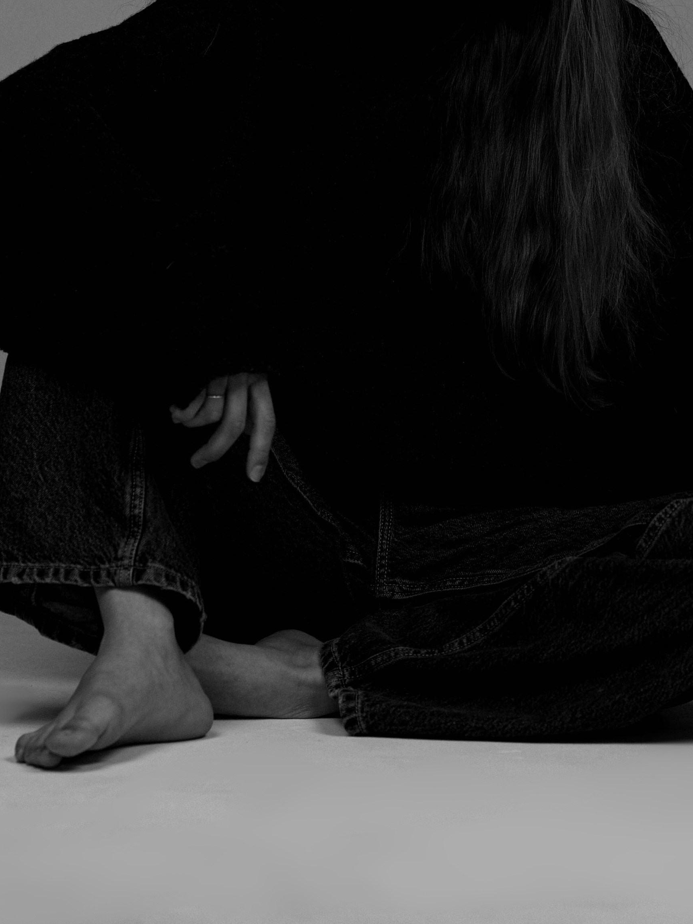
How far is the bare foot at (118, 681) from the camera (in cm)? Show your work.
Opposite edges: (23, 735), (206, 734)
Physical size ≈ 13.6 cm
Apparent size = √((206 - 23)² + (735 - 734)²) = 183 px
Focal length ≈ 5460 px
Depth = focal length · physical size / apparent size = 5460 · 13.6 / 183 = 405.8 cm
